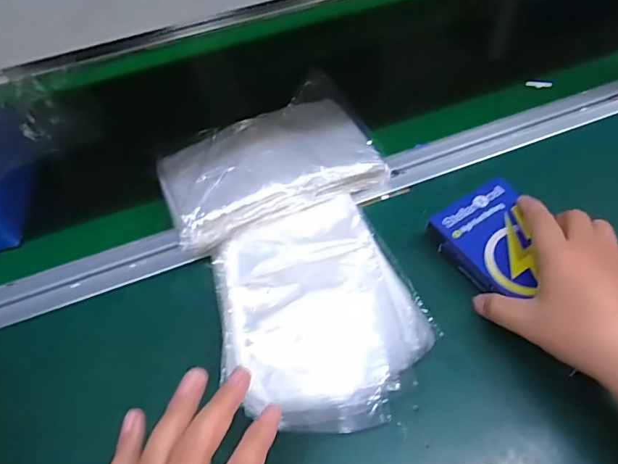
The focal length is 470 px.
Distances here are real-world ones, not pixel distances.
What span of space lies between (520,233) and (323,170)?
0.168 meters

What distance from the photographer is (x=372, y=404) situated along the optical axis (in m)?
0.310

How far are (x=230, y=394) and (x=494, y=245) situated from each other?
0.219 metres

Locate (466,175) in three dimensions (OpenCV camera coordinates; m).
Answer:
(0.149, -0.053, 0.431)

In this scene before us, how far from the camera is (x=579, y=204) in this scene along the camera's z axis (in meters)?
0.419

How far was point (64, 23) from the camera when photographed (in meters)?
0.284

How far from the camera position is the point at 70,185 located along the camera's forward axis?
0.467m

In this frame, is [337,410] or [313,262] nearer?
[337,410]

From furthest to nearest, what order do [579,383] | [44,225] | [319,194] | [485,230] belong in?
1. [44,225]
2. [319,194]
3. [485,230]
4. [579,383]

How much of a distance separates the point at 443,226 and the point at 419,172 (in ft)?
0.306

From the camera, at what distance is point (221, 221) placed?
38.6 cm

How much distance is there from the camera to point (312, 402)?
0.313 metres

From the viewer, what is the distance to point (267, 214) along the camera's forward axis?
1.297ft

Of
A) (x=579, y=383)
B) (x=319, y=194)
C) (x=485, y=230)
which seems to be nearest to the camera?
(x=579, y=383)

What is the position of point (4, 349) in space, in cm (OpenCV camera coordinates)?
(-22.4, 8.8, 38.1)

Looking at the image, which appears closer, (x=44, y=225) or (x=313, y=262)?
(x=313, y=262)

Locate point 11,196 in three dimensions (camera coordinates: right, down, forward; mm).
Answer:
(-246, -29, 429)

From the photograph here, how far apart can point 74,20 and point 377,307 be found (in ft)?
0.853

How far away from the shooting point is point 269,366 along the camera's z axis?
1.073ft

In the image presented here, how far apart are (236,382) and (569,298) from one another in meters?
0.208

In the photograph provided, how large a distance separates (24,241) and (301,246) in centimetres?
25.8

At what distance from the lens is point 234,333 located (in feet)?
1.122

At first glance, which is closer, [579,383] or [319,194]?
[579,383]
